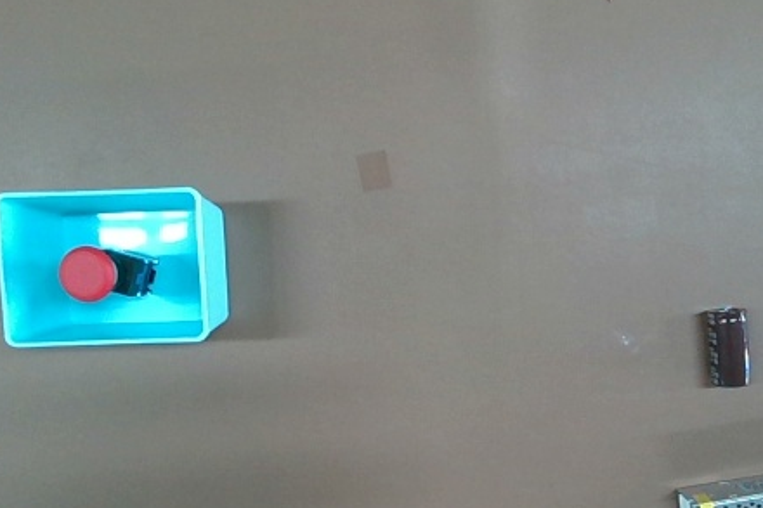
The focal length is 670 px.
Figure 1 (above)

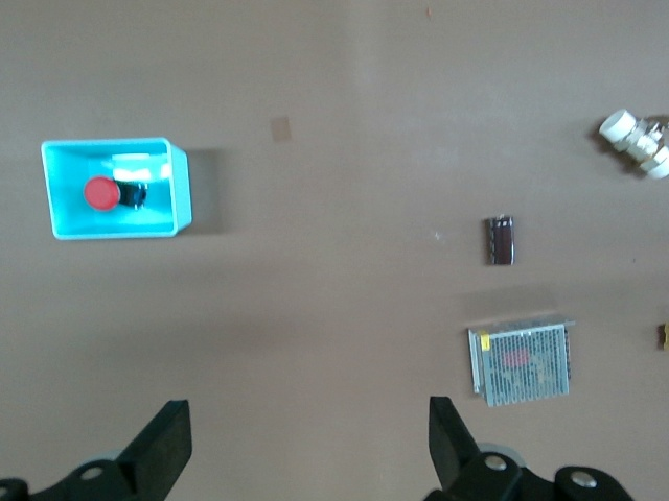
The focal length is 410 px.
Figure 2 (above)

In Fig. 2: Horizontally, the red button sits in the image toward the left.
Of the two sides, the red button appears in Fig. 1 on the left.
